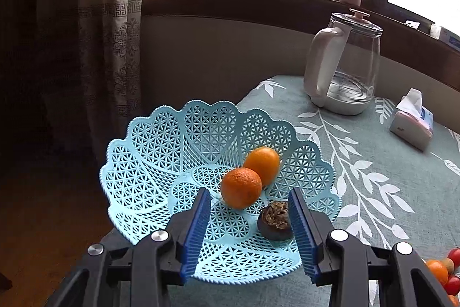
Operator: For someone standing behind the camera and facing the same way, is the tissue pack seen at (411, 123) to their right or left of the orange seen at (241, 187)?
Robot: right
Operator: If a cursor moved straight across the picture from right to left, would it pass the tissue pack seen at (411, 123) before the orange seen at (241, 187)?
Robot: yes
